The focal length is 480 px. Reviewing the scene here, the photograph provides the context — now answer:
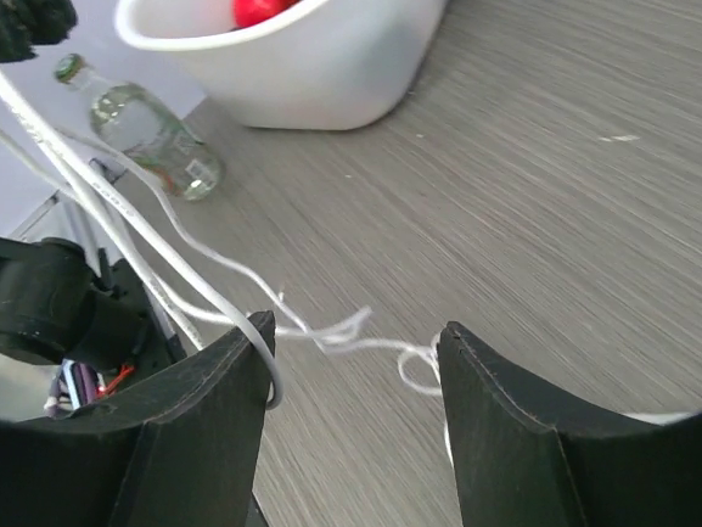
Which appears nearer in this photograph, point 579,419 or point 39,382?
point 579,419

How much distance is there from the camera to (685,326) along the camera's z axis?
0.271 metres

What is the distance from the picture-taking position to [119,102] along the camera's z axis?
0.421 m

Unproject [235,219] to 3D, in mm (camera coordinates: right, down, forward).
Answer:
(-114, -43, 477)

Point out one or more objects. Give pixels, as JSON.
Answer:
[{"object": "small glass bottle", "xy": [156, 133]}]

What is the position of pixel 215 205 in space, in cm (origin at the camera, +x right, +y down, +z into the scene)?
(-14.0, -6.0, 49.9)

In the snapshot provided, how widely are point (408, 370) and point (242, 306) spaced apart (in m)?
0.168

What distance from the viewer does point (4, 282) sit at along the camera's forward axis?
339mm

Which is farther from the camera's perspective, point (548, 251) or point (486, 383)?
point (548, 251)

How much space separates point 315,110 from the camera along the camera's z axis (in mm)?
427

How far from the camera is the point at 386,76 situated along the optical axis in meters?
0.408

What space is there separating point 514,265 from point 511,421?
27.1 cm

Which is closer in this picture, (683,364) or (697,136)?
(683,364)

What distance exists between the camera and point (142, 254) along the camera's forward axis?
51.5 cm

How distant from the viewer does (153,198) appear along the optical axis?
0.552 metres

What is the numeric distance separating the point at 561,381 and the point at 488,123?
0.219 meters

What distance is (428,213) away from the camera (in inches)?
15.08

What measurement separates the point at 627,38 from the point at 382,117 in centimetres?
21.1
